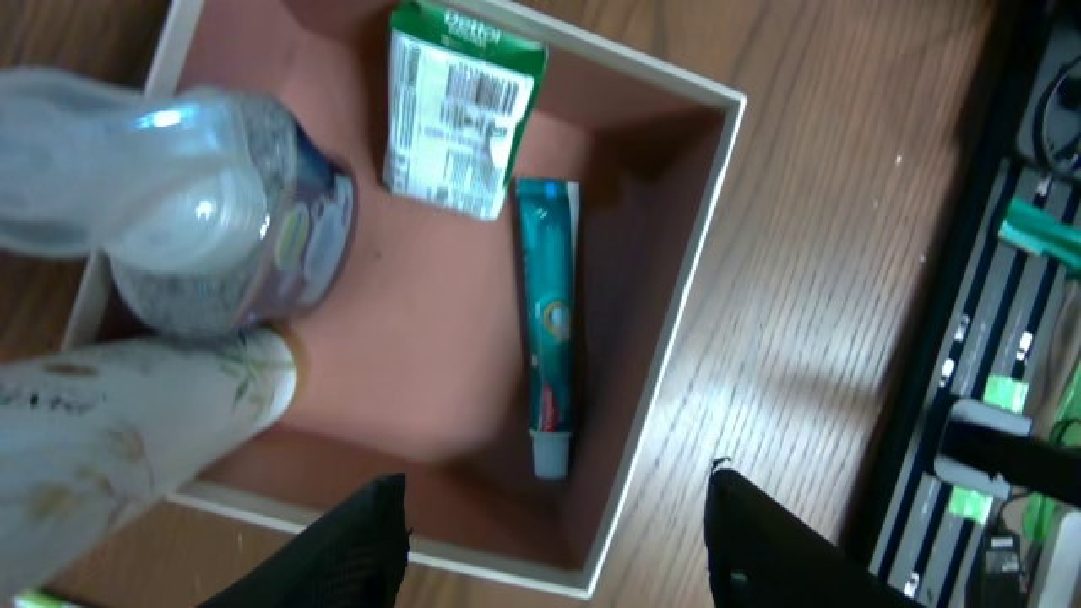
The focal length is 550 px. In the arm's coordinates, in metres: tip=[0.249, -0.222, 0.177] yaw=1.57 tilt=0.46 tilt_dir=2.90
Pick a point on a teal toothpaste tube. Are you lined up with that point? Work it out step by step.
Teal toothpaste tube: at (546, 196)
Going straight down, the gripper lands at: (499, 368)
Error right in the picture ~ 0.023 m
Error up in the picture ~ 0.086 m
Picture right, in the arm's axes = (cos(yaw), sin(yaw)) = (cos(1.57), sin(1.57)) = (0.001, 1.000)
Picture up, in the arm's axes = (-sin(yaw), cos(yaw)) = (-1.000, 0.001)
Move = error right * picture right + error up * picture up = 0.023 * (0.001, 1.000) + 0.086 * (-1.000, 0.001) = (-0.086, 0.023) m
New position = tip + move = (0.249, -0.222) + (-0.086, 0.023) = (0.163, -0.199) m
Distance to move = sqrt((-0.086)**2 + 0.023**2) = 0.089 m
Lined up (within 0.02 m)? 0.089 >= 0.02, so no
